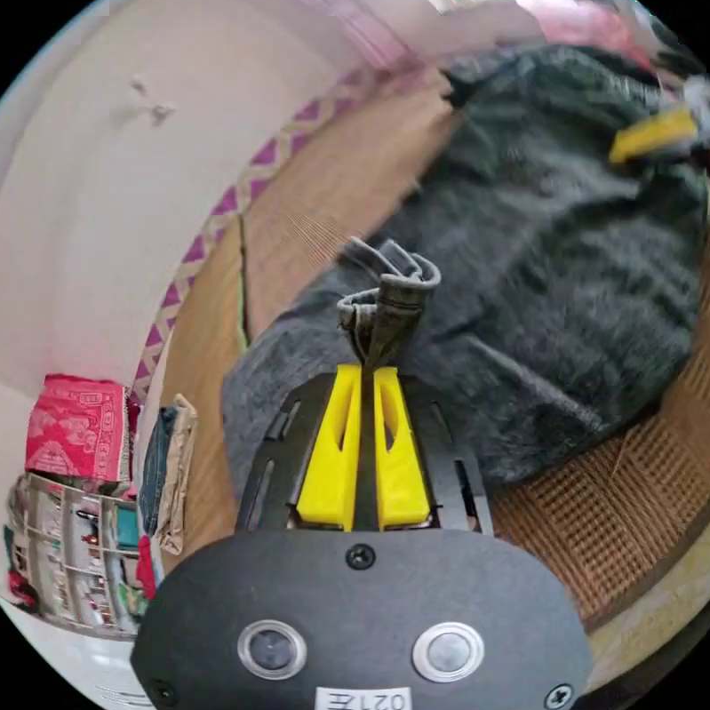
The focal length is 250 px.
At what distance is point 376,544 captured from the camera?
47 millimetres

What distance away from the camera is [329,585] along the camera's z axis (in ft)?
0.127

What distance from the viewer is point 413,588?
0.037 m

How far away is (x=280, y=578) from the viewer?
39 millimetres

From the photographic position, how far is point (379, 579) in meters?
0.039

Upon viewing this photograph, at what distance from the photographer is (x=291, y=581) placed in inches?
1.54

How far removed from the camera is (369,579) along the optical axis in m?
0.040

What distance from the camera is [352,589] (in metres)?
0.038

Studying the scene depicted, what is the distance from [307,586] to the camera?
38 mm
